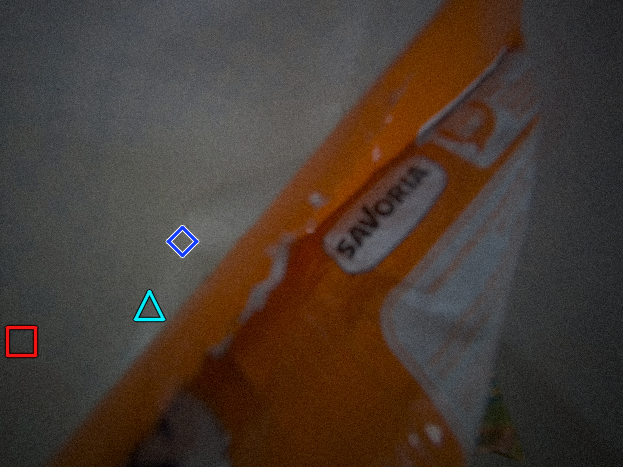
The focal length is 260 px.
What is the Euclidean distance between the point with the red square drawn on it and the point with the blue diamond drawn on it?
approx. 163mm
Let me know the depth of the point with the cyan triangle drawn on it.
approx. 245mm
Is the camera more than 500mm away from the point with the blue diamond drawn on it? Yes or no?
no
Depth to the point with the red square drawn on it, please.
approx. 241mm
